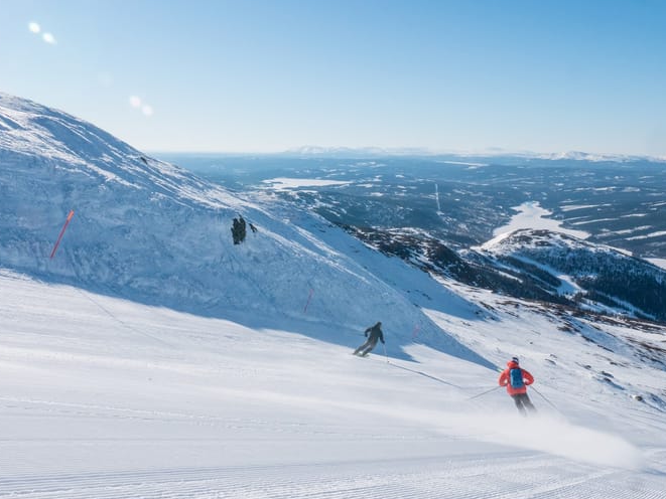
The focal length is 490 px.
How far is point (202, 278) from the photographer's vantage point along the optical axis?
23.5m

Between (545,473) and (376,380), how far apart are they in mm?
7257

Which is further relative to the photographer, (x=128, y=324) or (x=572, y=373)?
(x=572, y=373)

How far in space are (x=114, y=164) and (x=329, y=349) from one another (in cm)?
2030

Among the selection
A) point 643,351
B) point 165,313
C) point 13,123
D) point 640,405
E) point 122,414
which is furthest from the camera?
point 643,351

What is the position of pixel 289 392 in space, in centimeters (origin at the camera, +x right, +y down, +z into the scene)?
(-108, 354, 1190)

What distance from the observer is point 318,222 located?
156 ft

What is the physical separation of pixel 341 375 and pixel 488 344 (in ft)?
57.5

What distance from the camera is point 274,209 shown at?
43973 mm

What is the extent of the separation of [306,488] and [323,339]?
1622cm

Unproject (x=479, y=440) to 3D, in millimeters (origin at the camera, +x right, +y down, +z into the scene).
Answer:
(3121, 4108, 10440)

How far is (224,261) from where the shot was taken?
25.1 m

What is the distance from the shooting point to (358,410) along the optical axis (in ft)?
36.4

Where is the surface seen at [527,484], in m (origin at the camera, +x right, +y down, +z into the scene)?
(3.07, 3.74, 7.70)

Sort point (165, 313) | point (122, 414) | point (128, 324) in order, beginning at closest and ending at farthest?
point (122, 414) < point (128, 324) < point (165, 313)

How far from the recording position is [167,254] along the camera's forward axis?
940 inches

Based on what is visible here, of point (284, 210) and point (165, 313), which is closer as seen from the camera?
point (165, 313)

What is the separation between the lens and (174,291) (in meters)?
21.9

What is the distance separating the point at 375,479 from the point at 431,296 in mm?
35652

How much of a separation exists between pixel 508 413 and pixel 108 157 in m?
29.2

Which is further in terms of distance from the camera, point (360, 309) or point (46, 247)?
point (360, 309)

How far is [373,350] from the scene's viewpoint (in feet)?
70.9

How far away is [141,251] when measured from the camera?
23292 millimetres
